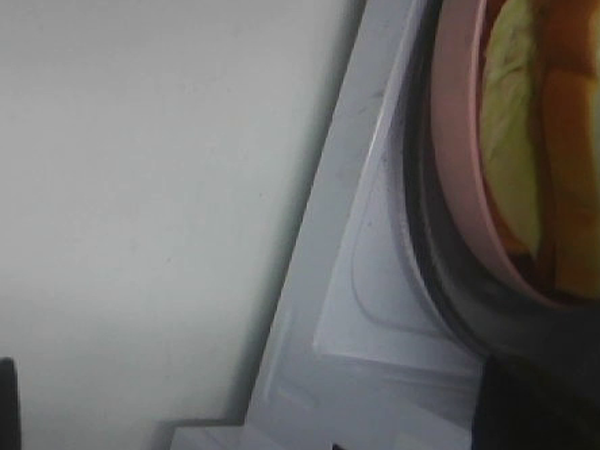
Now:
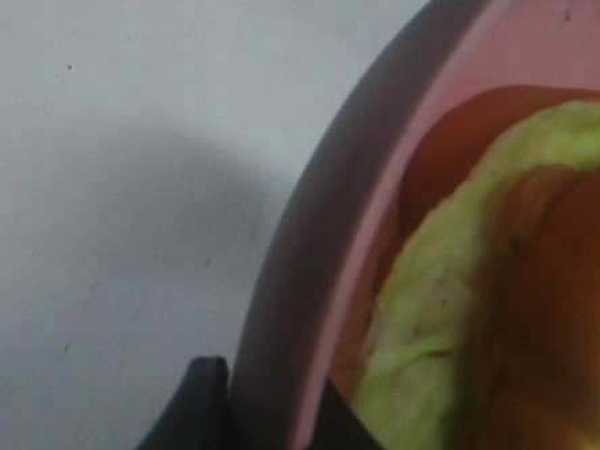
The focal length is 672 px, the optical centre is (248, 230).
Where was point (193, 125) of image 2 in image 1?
out of view
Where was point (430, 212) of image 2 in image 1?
moved
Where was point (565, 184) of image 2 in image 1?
moved
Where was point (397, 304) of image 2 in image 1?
moved
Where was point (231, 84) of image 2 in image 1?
out of view
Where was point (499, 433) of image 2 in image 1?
moved
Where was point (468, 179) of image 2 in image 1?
moved
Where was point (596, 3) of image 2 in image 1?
out of view
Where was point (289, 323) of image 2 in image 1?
moved
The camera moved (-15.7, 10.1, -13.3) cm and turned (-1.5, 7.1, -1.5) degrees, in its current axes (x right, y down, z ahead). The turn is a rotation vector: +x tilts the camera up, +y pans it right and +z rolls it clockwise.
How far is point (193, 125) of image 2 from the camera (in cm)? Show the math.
Same point in image 1: out of view, so can't triangulate
Estimated depth ≈ 32.5 cm
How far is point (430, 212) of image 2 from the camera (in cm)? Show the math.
Same point in image 1: it moved, so can't triangulate
Estimated depth ≈ 11.2 cm
